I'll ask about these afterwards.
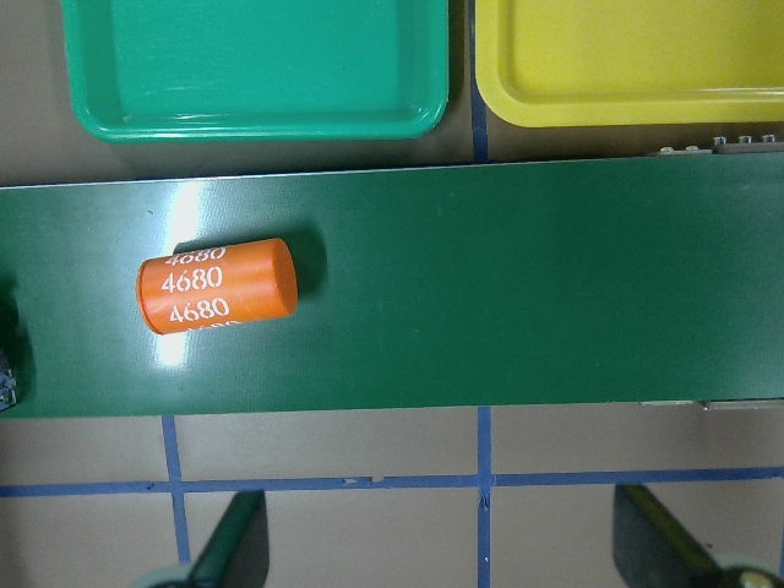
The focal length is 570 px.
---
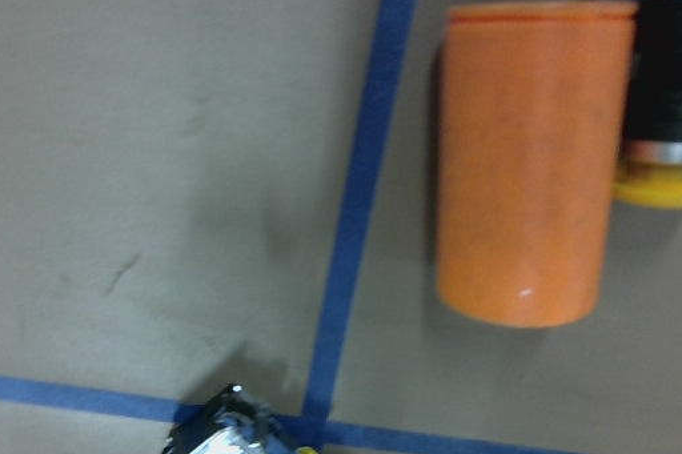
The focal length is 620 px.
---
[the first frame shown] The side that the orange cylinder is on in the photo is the left.
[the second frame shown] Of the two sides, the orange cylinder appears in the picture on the right.
